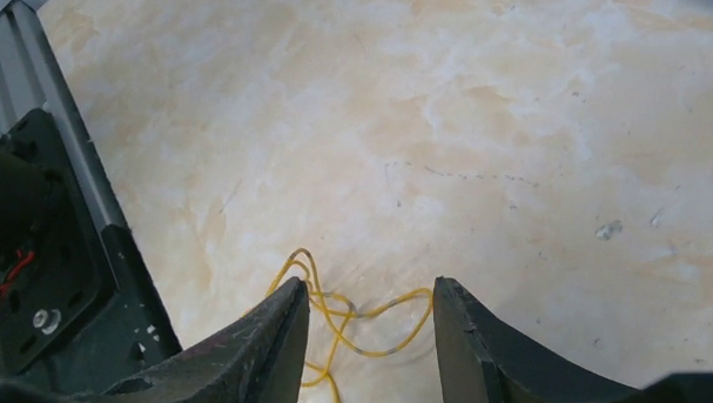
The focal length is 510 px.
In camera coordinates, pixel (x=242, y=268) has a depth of 24.2 centimetres.
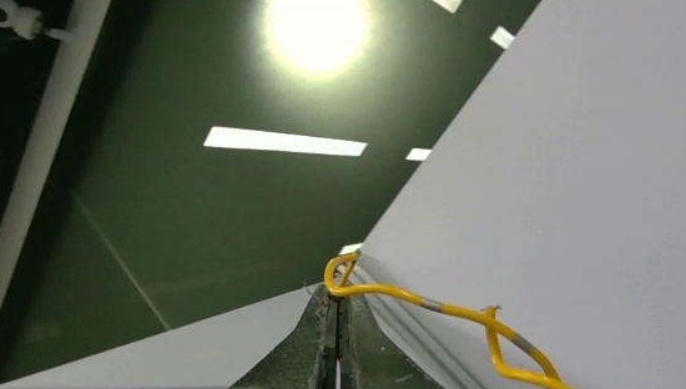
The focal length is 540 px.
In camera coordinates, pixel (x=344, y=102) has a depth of 176.4 centimetres.
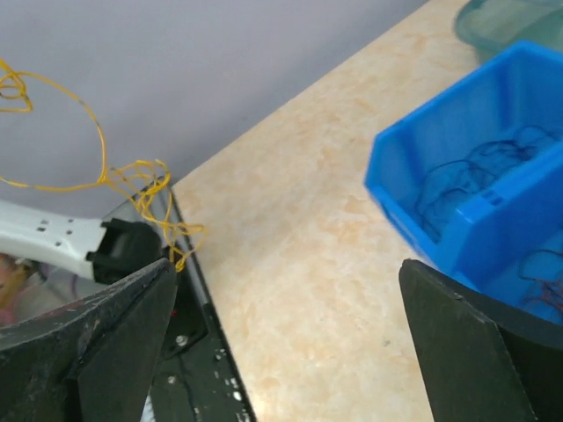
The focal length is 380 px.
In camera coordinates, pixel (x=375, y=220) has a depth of 50.4 centimetres.
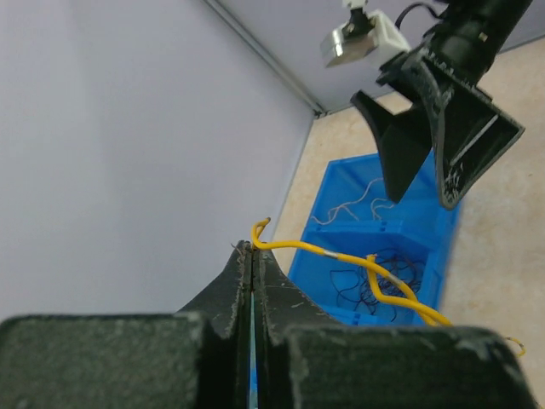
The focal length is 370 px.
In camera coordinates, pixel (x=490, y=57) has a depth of 32.3 centimetres.
